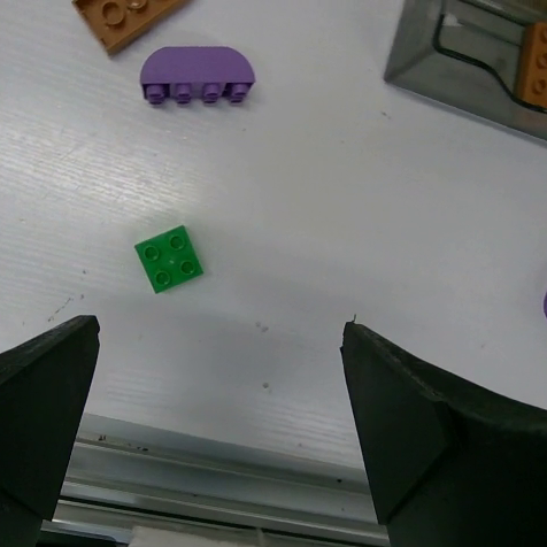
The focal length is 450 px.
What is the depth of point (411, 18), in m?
0.265
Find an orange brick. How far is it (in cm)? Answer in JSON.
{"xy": [546, 62], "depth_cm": 29.1}
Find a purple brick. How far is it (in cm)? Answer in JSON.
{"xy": [197, 78], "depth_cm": 24.4}
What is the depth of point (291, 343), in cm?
30.2
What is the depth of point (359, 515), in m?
0.335
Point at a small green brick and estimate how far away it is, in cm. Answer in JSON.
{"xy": [168, 260], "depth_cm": 26.5}
